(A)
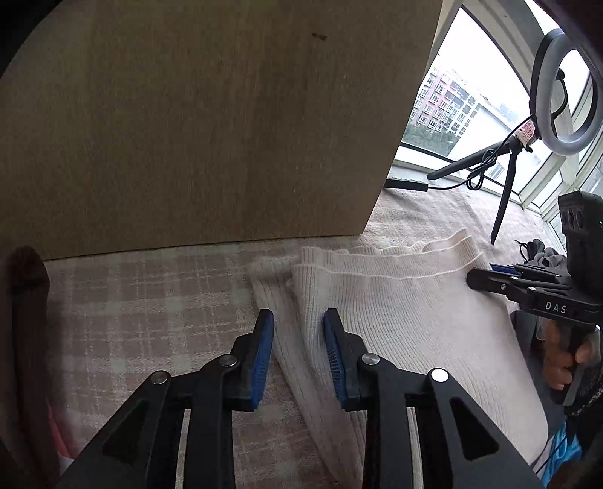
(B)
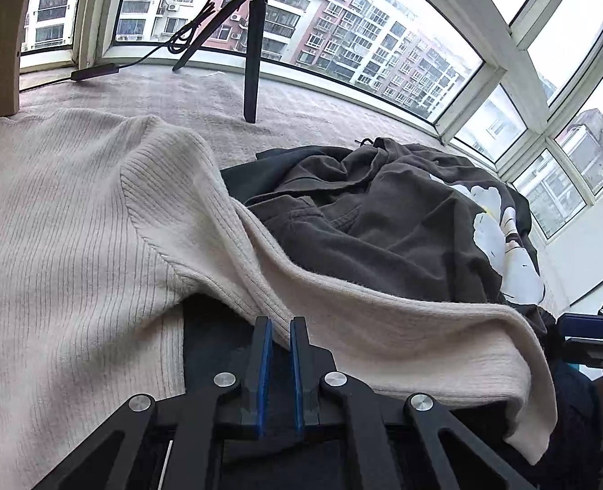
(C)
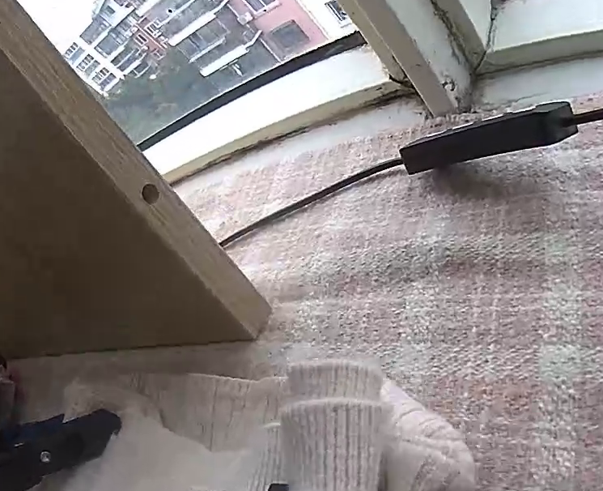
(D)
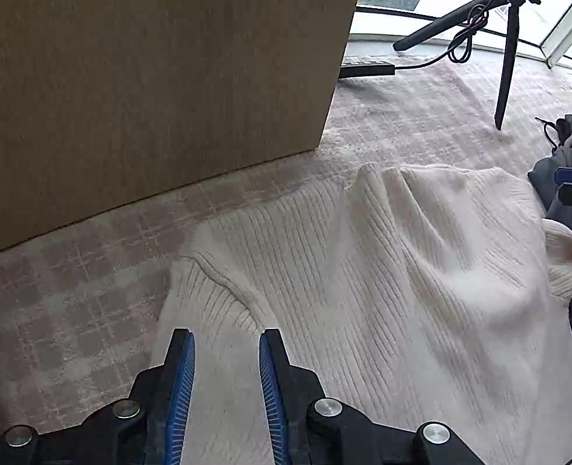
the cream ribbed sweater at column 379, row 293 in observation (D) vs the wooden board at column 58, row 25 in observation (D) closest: The wooden board.
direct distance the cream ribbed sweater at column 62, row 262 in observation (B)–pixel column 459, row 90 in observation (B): 36.7 inches.
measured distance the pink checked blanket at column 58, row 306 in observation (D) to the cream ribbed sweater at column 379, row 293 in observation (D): 6.9 inches.
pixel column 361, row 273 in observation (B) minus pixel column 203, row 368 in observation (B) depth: 1.1 inches.
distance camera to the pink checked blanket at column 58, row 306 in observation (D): 5.8 inches.
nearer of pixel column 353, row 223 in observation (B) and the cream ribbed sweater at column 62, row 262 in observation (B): The cream ribbed sweater at column 62, row 262 in observation (B).
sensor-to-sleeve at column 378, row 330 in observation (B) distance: 5.5 inches.
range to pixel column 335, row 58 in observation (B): 18.8 inches.
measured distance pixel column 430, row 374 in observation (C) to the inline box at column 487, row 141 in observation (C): 3.2 inches.
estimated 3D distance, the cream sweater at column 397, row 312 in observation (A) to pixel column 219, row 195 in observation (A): 5.6 inches.
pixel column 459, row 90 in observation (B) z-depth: 25.0 inches.
